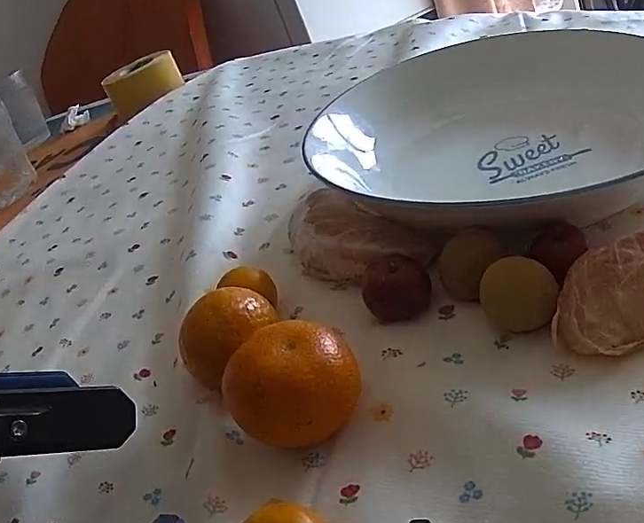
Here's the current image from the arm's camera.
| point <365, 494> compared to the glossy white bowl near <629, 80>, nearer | Point <365, 494> |
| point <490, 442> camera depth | 18.6 centimeters |
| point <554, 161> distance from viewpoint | 30.7 centimeters |
